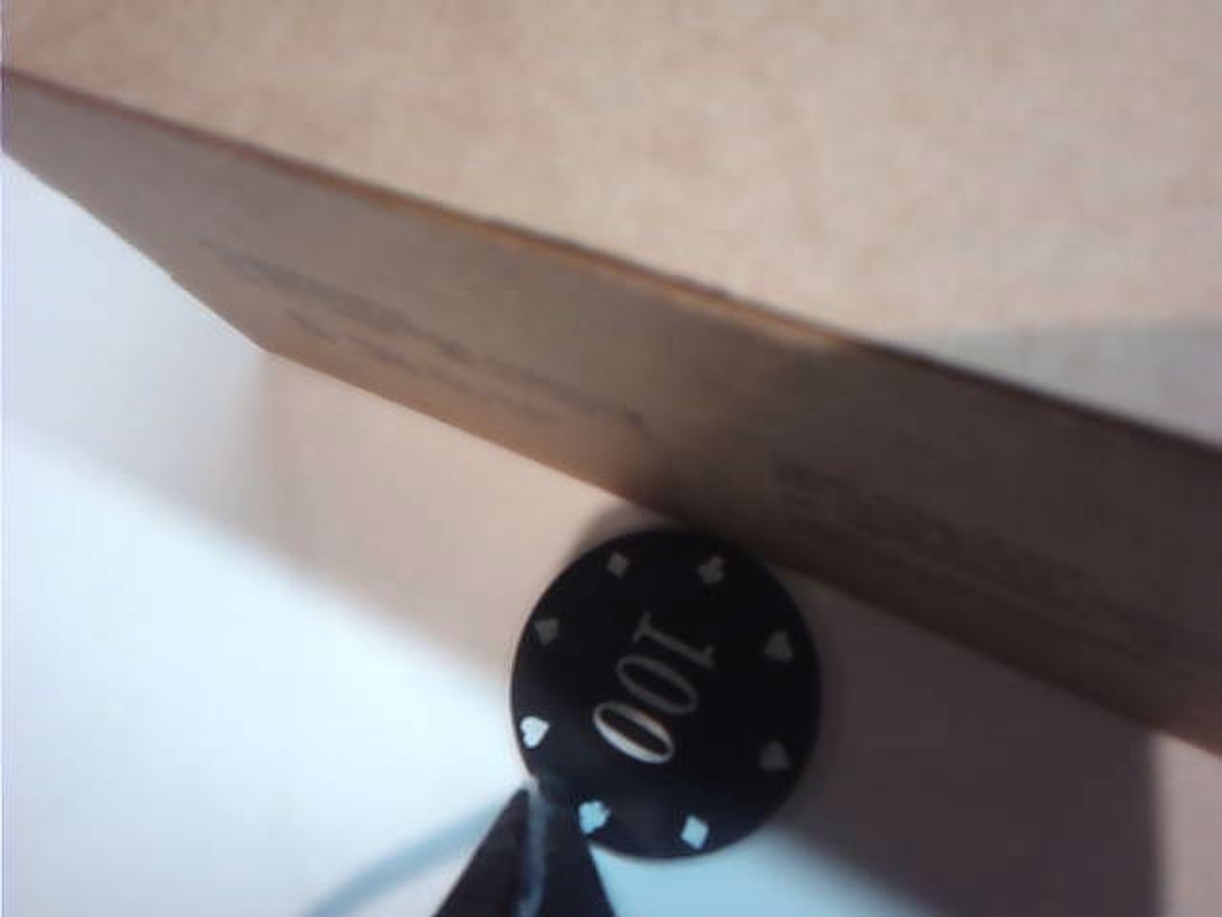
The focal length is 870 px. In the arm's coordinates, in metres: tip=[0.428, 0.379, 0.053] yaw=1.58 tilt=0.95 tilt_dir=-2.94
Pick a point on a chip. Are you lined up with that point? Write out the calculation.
Chip: at (667, 692)
Where the gripper would land if it went straight down: (560, 794)
Offset right in the image ≈ 0.012 m
Offset up in the image ≈ 0.012 m
Image right, in the arm's axes = (cos(yaw), sin(yaw)) = (cos(1.58), sin(1.58)) = (-0.009, 1.000)
Image up, in the arm's axes = (-sin(yaw), cos(yaw)) = (-1.000, -0.009)
Move = offset right · image right + offset up · image up = 0.012 · (-0.009, 1.000) + 0.012 · (-1.000, -0.009) = (-0.012, 0.012) m
Goal = tip + move = (0.428, 0.379) + (-0.012, 0.012) = (0.416, 0.391) m
Distance to move = √((-0.012)² + 0.012²) = 0.017 m
Lined up (within 0.02 m)? 0.017 < 0.02, so yes
